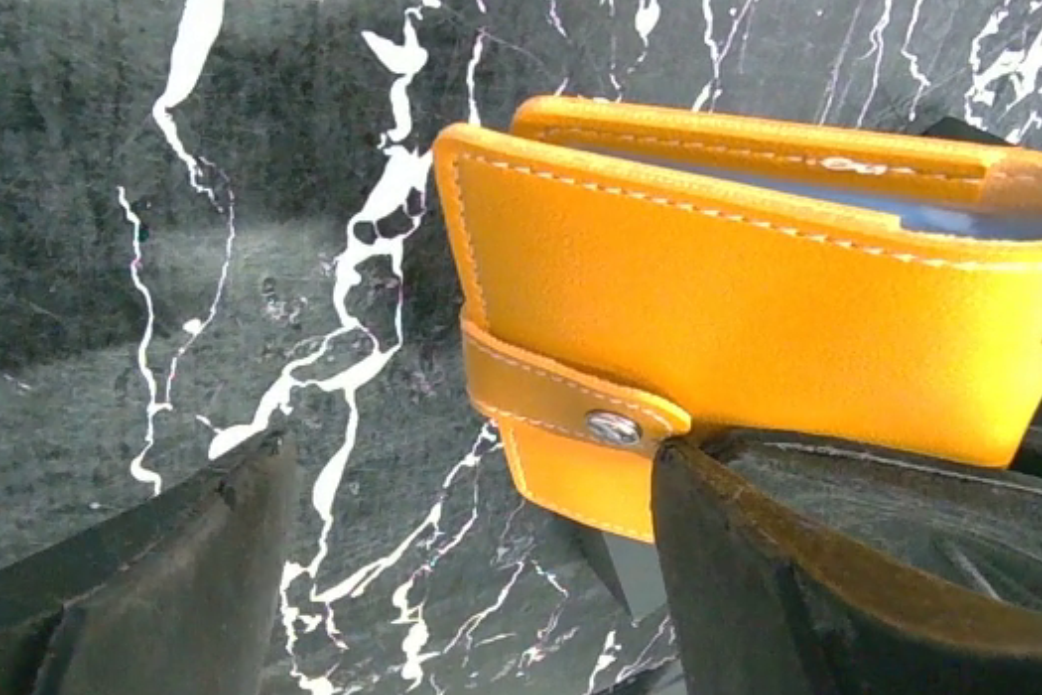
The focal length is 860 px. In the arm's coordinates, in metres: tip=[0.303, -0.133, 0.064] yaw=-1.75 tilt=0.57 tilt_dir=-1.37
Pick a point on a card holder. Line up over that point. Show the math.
Card holder: at (735, 271)
Going straight down, the gripper lands at: (352, 307)
Error right in the picture ≈ 0.021 m
Error up in the picture ≈ 0.048 m
Picture right, in the arm's axes = (cos(yaw), sin(yaw)) = (cos(-1.75), sin(-1.75)) = (-0.178, -0.984)
Picture up, in the arm's axes = (-sin(yaw), cos(yaw)) = (0.984, -0.178)
Move = error right · picture right + error up · picture up = 0.021 · (-0.178, -0.984) + 0.048 · (0.984, -0.178) = (0.043, -0.029) m
New position = tip + move = (0.303, -0.133) + (0.043, -0.029) = (0.346, -0.162) m
Length of the move = √(0.043² + (-0.029)²) = 0.052 m
Lined up before moving (within 0.02 m)? 0.052 ≥ 0.02, so no
